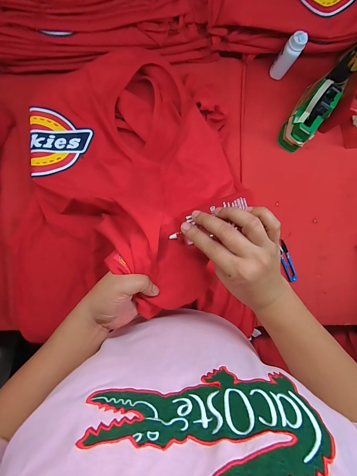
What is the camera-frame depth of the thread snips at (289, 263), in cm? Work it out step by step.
Edges: (280, 239), (295, 282)
Actual size parallel to the image plane ≈ 10.8 cm
Apparent size = √((295 - 280)² + (282 - 239)²) = 46 px
Focal length ≈ 240 px
Depth = focal length · actual size / apparent size = 240 · 10.8 / 46 = 56.3 cm
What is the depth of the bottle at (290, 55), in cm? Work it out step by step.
Edges: (304, 31), (272, 79)
Actual size parallel to the image plane ≈ 13.1 cm
Apparent size = √((304 - 272)² + (79 - 31)²) = 58 px
Depth = focal length · actual size / apparent size = 240 · 13.1 / 58 = 54.2 cm
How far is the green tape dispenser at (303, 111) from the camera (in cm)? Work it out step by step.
Edges: (333, 81), (283, 149)
Actual size parallel to the image plane ≈ 19.5 cm
Apparent size = √((333 - 283)² + (149 - 81)²) = 84 px
Depth = focal length · actual size / apparent size = 240 · 19.5 / 84 = 55.7 cm
